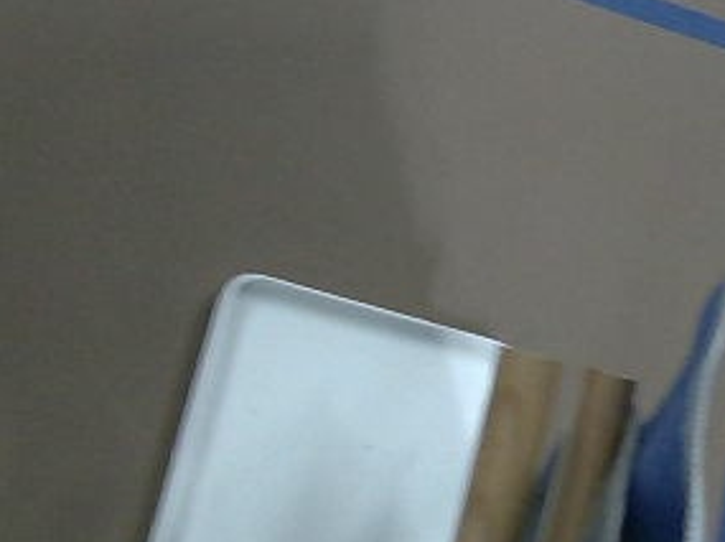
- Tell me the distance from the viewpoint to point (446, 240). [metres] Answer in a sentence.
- The distance between the lens and point (446, 240) is 0.404 m.
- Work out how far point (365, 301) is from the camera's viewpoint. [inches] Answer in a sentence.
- From the viewpoint of this photo, point (365, 301) is 15.5 in away.
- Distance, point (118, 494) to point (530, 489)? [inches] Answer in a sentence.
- The vector from point (118, 494) to point (530, 489) has a length of 6.0 in.
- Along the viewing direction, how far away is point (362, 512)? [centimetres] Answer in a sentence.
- From the lens, point (362, 512) is about 39.8 cm away.
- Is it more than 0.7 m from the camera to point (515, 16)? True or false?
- False
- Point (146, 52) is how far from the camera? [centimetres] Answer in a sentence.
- In camera coordinates, point (146, 52) has a depth of 36.2 cm.
